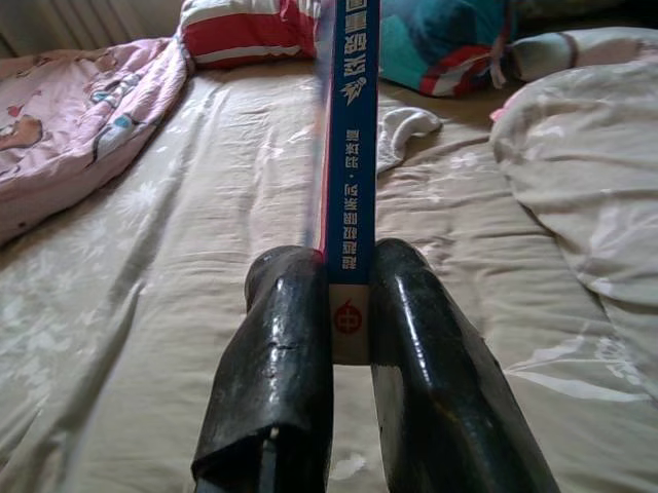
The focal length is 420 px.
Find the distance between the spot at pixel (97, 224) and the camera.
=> 71.4 centimeters.
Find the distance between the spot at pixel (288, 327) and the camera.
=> 6.3 centimeters.
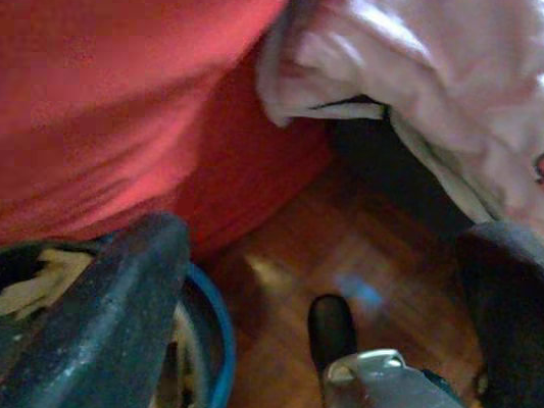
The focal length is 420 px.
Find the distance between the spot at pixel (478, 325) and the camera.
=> 8.7 centimeters.
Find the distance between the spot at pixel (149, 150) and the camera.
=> 30.7 centimeters.
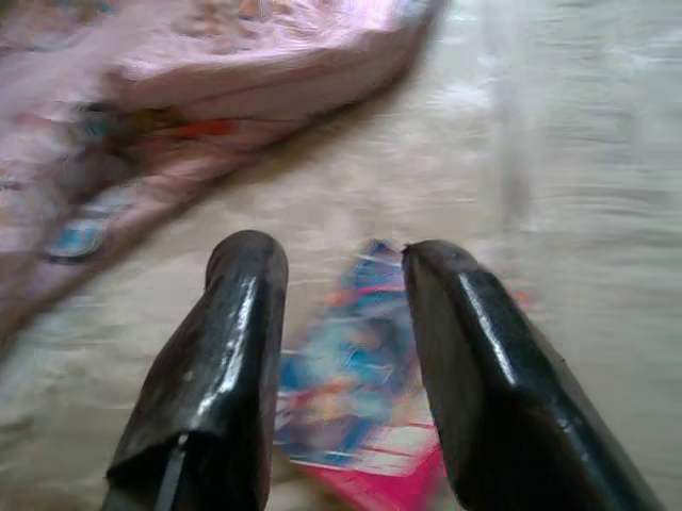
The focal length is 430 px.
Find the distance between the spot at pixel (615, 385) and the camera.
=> 32.2 centimeters.
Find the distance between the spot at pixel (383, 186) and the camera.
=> 49.8 centimeters.
